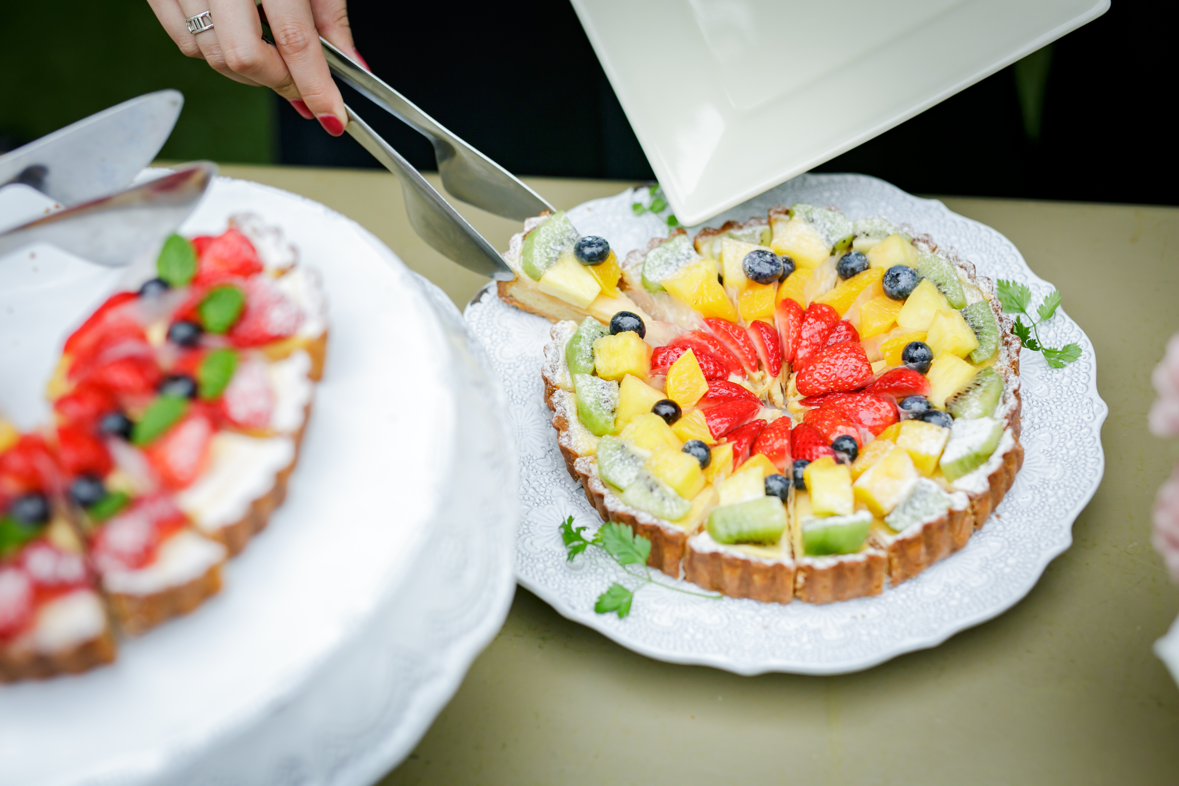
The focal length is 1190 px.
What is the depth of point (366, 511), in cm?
40.7
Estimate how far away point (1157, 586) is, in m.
0.552
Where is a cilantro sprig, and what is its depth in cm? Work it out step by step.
Location: (622, 556)
Endpoints: (562, 521), (718, 599)
Size in pixels = sqrt((718 - 562)^2 + (599 - 521)^2) = 174 px
Real size: about 7.9 cm
Depth = focal length * real size / size in pixels = 1190 * 7.9 / 174 = 54.0 cm
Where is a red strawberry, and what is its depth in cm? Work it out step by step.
Location: (835, 370)
Endpoints: (795, 384), (867, 358)
Size in pixels = sqrt((867 - 795)^2 + (384 - 358)^2) = 77 px
Real size: about 4.0 cm
Depth = focal length * real size / size in pixels = 1190 * 4.0 / 77 = 61.8 cm
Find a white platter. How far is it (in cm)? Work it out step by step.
Location: (801, 622)
Endpoints: (522, 495), (1102, 462)
Size in pixels = sqrt((1102 - 522)^2 + (495 - 462)^2) = 581 px
Real size: about 27.0 cm
Depth = focal length * real size / size in pixels = 1190 * 27.0 / 581 = 55.3 cm
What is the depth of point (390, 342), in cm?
43.9
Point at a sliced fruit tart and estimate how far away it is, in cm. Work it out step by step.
Location: (779, 395)
Endpoints: (500, 292), (1020, 458)
Size in pixels = sqrt((1020 - 500)^2 + (458 - 292)^2) = 546 px
Real size: about 28.3 cm
Depth = focal length * real size / size in pixels = 1190 * 28.3 / 546 = 61.7 cm
